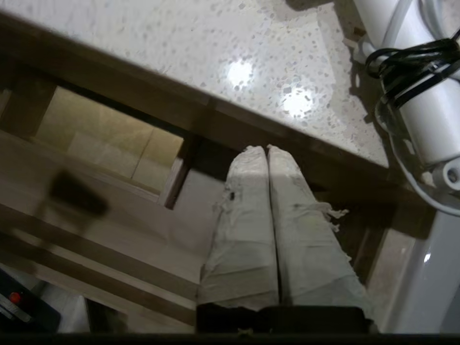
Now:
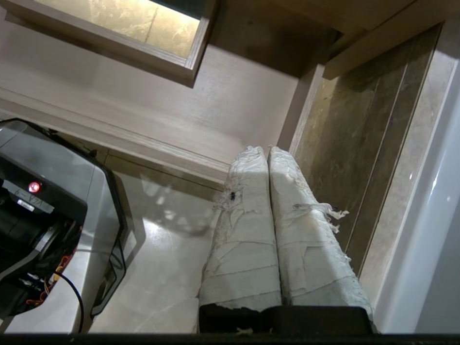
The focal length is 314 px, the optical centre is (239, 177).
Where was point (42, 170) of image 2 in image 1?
[24, 280]
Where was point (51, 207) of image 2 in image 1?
[28, 316]
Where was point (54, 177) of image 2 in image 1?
[33, 288]
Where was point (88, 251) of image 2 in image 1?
out of view
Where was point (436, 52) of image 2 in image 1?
[391, 229]
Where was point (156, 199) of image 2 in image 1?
hidden
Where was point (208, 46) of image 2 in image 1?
[190, 171]
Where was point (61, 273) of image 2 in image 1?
out of view
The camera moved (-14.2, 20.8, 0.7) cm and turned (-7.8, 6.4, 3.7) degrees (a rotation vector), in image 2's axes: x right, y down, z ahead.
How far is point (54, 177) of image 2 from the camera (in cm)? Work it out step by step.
Match in image 1: (33, 288)
Lens distortion: small
Corrected for the turn = (33, 288) rotated by (7.8, -6.4, -3.7) degrees = (-4, 263)
Disparity in y = 263 - 177 = 86 px
Pixels from centre = 263 - 177 = 86 px
Depth = (focal length * move down - pixels from centre * move ahead) / disparity = (314 * 20.8 - 86 * 0.7) / 86 = (6531.2 - 60.2) / 86 = 6471 / 86 = 75.2 cm
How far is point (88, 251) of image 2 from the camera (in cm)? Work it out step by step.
Match in image 1: out of view, so can't triangulate
Depth by eye ≈ 77.5 cm
